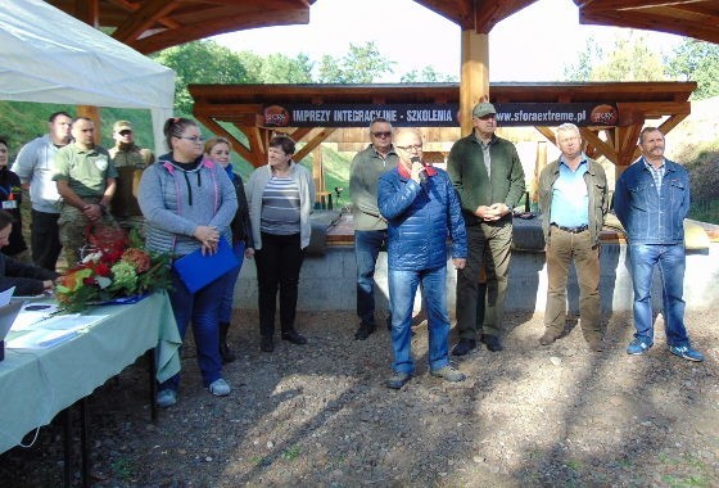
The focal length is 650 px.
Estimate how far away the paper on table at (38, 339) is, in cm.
270.3
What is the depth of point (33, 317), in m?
3.14
